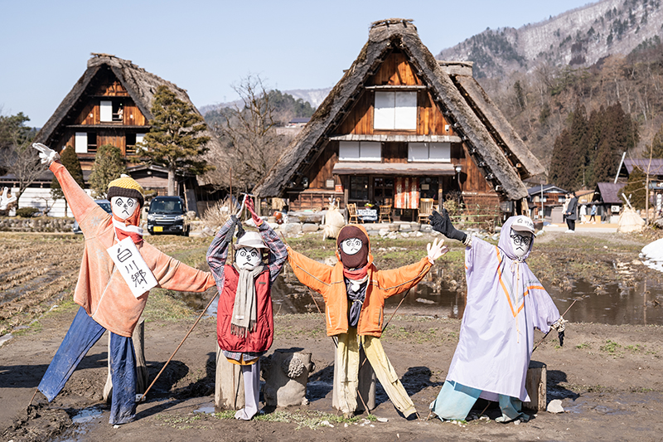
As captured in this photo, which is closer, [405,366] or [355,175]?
[405,366]

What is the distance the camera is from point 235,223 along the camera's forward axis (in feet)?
16.8

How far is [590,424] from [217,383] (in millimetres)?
3246

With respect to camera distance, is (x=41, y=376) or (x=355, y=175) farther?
(x=355, y=175)

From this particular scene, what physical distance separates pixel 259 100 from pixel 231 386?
107 feet

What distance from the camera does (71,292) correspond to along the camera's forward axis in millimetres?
10875

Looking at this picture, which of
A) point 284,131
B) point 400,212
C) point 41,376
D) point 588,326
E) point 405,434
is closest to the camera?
point 405,434

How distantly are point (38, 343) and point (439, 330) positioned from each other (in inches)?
208

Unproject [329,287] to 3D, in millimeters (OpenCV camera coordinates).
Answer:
(-18, 589, 5121)

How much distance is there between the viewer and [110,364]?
504 centimetres

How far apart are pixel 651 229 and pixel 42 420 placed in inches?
947

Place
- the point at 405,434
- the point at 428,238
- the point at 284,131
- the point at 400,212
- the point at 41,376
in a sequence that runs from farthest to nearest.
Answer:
the point at 284,131, the point at 400,212, the point at 428,238, the point at 41,376, the point at 405,434

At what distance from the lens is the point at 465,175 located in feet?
74.8

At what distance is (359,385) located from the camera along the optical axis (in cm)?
529

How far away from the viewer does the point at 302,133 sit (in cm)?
2106

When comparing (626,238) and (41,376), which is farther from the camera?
(626,238)

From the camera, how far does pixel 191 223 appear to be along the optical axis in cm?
2673

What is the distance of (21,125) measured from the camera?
48.1m

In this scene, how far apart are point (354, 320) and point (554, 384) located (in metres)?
2.56

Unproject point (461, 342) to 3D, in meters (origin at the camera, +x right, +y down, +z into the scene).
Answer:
(1.14, 1.07, 5.04)

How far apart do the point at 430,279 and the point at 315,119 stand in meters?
9.11

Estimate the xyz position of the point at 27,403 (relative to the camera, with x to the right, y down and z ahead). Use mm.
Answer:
(-2698, 1620, 5117)

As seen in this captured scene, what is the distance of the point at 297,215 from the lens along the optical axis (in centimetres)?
2192
